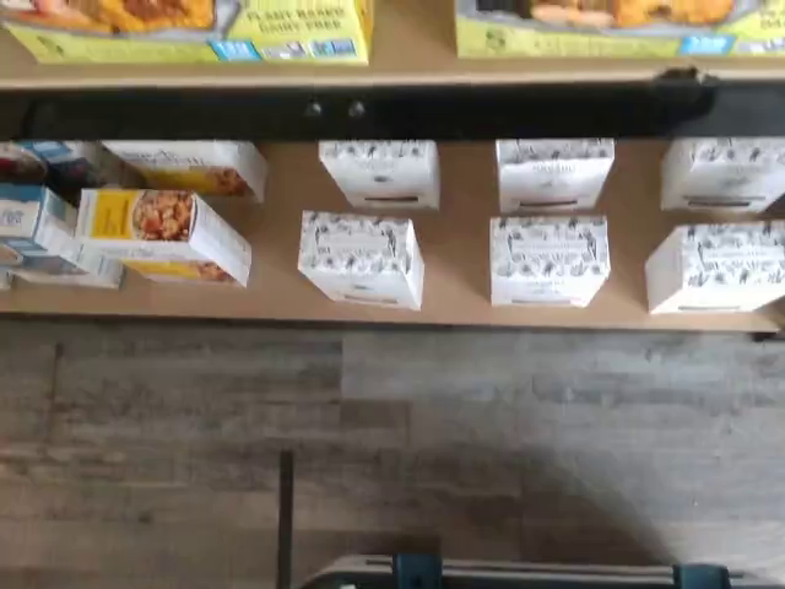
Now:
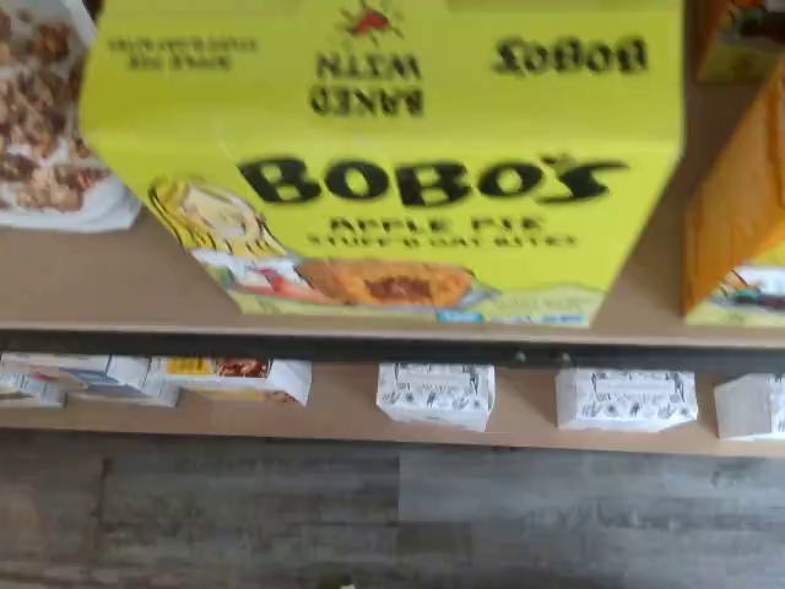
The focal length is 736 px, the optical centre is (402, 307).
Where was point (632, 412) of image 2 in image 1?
[545, 272]
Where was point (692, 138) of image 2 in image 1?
out of view
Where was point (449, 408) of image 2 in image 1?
[368, 271]
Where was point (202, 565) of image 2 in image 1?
[152, 442]
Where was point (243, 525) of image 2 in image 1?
[191, 405]
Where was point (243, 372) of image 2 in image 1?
[165, 237]
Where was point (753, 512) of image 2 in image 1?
[686, 387]
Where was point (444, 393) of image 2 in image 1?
[363, 256]
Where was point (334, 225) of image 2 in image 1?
out of view
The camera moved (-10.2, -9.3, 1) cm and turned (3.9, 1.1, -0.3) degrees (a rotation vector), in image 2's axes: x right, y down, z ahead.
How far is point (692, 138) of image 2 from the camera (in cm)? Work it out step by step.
In image 1: out of view, so can't triangulate
Depth by eye ≈ 33.4 cm
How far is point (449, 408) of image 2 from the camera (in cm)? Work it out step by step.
In image 1: (368, 271)
Lens distortion: small
With the camera's turn undone = (368, 271) rotated by (-3.9, -1.1, 0.3) degrees = (354, 321)
Parallax in x = 354 − 449 = -95 px
Pixels from centre = 354 − 402 = -48 px
Depth = (focal length × move right − pixels from centre × move ahead) / parallax = (736 × (-10.2) − (-48) × 1) / (-95) = (-7507.2 − (-48)) / (-95) = -7459.2 / (-95) = 78.5 cm
